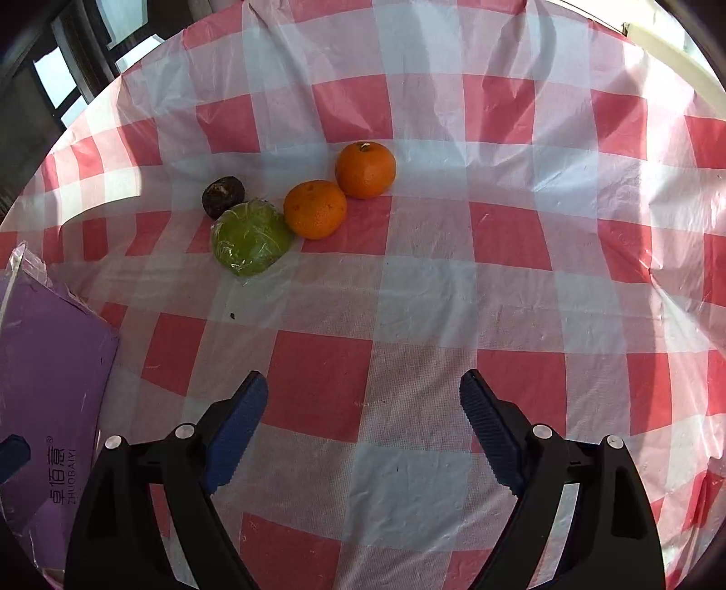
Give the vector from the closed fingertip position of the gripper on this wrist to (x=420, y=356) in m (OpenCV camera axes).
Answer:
(0.028, -0.008, 0.013)

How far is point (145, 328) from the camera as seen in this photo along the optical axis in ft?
0.58

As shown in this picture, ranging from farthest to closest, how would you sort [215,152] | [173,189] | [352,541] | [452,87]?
[173,189] → [215,152] → [452,87] → [352,541]

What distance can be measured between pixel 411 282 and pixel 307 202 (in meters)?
0.08

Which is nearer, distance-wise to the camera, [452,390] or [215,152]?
[452,390]

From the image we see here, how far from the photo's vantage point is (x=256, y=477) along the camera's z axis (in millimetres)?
122

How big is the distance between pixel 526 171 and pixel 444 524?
0.24 metres

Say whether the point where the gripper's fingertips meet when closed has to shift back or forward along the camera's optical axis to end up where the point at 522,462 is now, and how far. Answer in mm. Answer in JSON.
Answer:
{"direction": "back", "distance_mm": 69}

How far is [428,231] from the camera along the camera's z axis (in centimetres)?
17.8

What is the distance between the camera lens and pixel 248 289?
0.18 m

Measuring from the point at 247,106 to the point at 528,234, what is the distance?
0.23 metres

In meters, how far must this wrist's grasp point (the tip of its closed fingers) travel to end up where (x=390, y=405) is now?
0.02

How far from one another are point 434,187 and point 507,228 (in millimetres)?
63

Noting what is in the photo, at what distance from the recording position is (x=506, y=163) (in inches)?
6.96

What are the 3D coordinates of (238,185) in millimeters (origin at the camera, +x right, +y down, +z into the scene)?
(-108, -100, 208)

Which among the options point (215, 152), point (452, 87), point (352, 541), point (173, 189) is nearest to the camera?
point (352, 541)

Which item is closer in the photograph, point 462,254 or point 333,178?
point 462,254

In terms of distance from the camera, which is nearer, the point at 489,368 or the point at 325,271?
the point at 489,368

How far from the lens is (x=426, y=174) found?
198 mm

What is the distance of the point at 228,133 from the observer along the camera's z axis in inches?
7.31

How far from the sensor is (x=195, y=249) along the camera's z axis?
0.20 meters

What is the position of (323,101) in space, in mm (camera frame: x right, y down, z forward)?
(-31, -150, 170)

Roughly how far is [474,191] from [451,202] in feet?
0.08

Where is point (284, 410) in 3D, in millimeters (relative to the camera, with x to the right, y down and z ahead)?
(-43, 58, 138)

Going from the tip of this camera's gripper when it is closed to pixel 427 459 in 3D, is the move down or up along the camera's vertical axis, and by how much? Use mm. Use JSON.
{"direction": "down", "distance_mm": 40}

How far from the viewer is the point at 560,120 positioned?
0.441ft

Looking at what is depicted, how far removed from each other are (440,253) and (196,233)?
203mm
